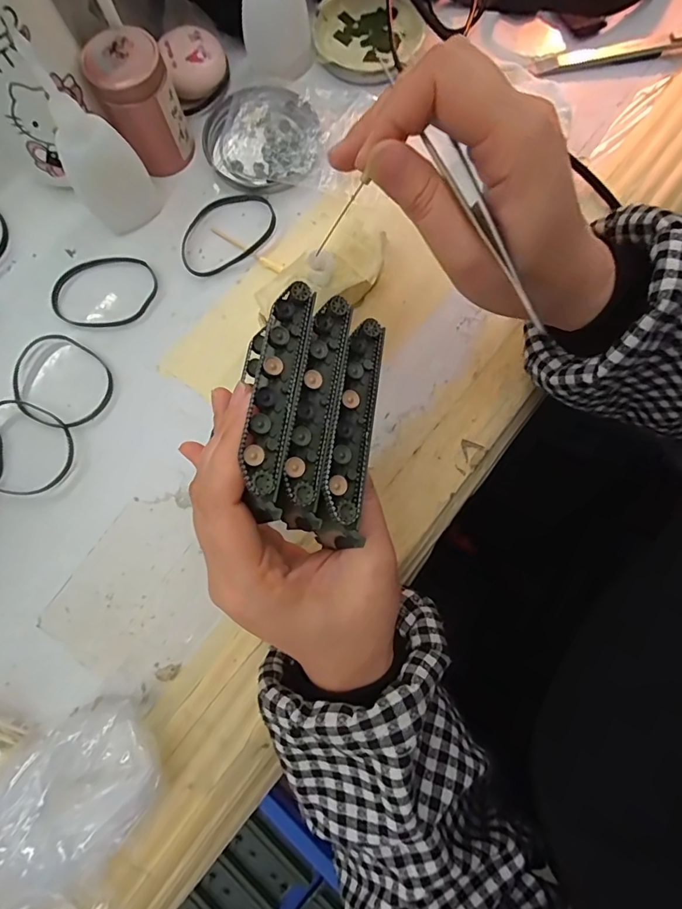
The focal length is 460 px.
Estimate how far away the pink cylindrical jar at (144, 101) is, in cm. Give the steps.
Opposite edges: (106, 30), (177, 173)
Actual size ~ 10.1 cm
Size in pixels = sqrt((177 - 106)**2 + (173 - 30)**2) = 160 px
Depth = focal length * actual size / size in pixels = 460 * 10.1 / 160 = 29.0 cm
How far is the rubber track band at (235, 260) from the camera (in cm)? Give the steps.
Opposite edges: (181, 259), (273, 207)
Actual size ~ 7.0 cm
Size in pixels = sqrt((273 - 181)**2 + (259 - 207)**2) = 106 px
Depth = focal length * actual size / size in pixels = 460 * 7.0 / 106 = 30.4 cm
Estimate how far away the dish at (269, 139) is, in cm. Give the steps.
Opposite edges: (202, 139), (320, 139)
Actual size ~ 8.1 cm
Size in pixels = 320 - 202 = 118 px
Depth = focal length * actual size / size in pixels = 460 * 8.1 / 118 = 31.6 cm
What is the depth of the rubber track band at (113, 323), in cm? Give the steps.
Opposite edges: (51, 291), (158, 291)
Actual size ~ 7.0 cm
Size in pixels = 158 - 51 = 107 px
Depth = focal length * actual size / size in pixels = 460 * 7.0 / 107 = 30.1 cm
